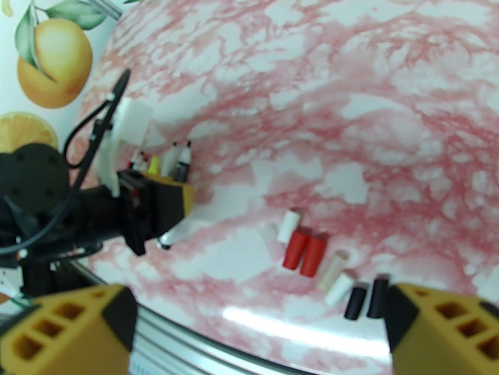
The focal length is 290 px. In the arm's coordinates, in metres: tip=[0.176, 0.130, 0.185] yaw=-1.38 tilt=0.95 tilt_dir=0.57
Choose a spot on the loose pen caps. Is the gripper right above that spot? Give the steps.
Loose pen caps: at (313, 256)
Where the gripper would land: (353, 283)
Gap right in the picture ≈ -0.036 m
Gap up in the picture ≈ 0.028 m
Picture right, in the arm's axes = (cos(yaw), sin(yaw)) = (cos(-1.38), sin(-1.38)) = (0.190, -0.982)
Picture up, in the arm's axes = (-sin(yaw), cos(yaw)) = (0.982, 0.190)
Move = gap right * picture right + gap up * picture up = -0.036 * (0.190, -0.982) + 0.028 * (0.982, 0.190) = (0.021, 0.041) m
Goal = tip + move = (0.176, 0.130) + (0.021, 0.041) = (0.197, 0.171) m
Distance to move = sqrt(0.021^2 + 0.041^2) = 0.046 m
Lined up (within 0.02 m)? 0.046 >= 0.02, so no
